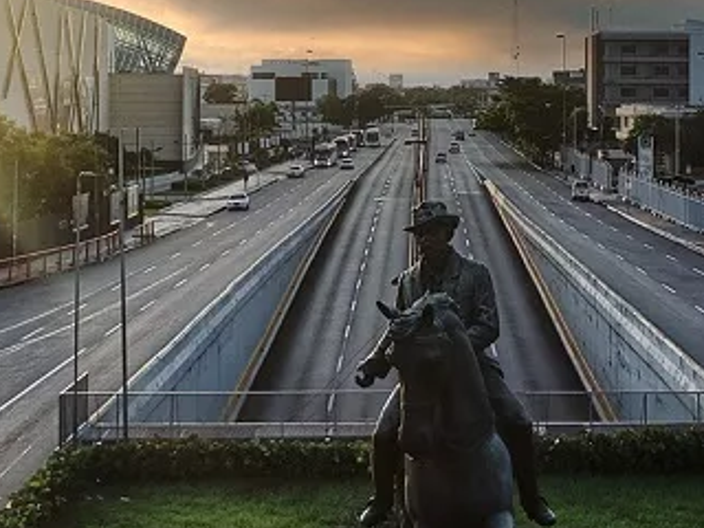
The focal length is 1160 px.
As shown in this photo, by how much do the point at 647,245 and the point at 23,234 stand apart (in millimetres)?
40144

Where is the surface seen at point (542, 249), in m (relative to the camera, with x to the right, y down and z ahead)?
(11.14, -0.83, 67.18)

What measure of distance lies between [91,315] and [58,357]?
9.62 m

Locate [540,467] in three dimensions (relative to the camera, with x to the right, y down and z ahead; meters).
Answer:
(4.42, 4.73, 27.22)

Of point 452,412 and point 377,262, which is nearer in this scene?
point 452,412

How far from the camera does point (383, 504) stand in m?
16.7

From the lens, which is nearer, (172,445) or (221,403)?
(172,445)

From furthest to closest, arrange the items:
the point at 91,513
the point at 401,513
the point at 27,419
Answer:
the point at 27,419 > the point at 91,513 > the point at 401,513

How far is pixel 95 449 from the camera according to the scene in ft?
92.4

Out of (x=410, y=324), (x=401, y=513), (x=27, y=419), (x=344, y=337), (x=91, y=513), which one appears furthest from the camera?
(x=344, y=337)

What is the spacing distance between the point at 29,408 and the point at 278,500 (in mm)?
15036

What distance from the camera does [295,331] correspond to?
184 ft

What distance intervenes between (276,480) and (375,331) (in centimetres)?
2821

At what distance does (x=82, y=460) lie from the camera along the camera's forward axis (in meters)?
27.6

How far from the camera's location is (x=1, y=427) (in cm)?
3618

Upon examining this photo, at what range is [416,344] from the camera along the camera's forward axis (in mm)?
13844

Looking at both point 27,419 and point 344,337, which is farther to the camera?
point 344,337

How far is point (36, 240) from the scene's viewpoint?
76751 millimetres

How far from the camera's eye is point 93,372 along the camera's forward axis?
42486 millimetres

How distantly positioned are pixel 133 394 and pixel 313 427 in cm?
513

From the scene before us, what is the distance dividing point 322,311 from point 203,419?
28.6 meters

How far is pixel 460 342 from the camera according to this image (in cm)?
1418

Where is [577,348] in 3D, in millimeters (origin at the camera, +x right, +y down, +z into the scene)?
(10163, 3799, 51868)
